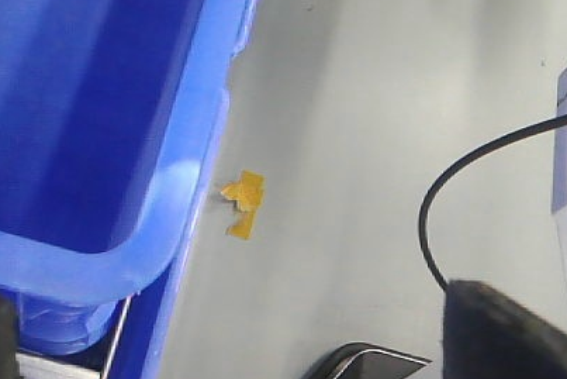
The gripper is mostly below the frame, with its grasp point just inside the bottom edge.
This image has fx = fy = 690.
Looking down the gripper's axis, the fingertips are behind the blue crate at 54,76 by 30 cm.
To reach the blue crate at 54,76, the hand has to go left.
